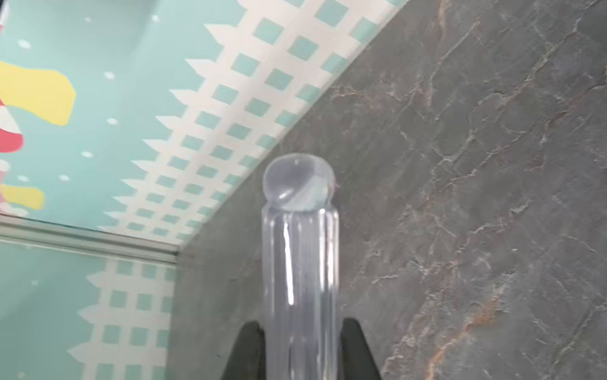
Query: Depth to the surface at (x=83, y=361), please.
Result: 79.5 cm
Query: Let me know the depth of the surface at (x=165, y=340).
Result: 88.5 cm
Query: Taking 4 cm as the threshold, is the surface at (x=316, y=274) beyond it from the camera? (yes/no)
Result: yes
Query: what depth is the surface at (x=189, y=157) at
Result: 67.6 cm
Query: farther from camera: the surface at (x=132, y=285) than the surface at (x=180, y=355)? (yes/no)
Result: yes
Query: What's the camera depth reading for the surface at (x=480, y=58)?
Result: 31.2 cm
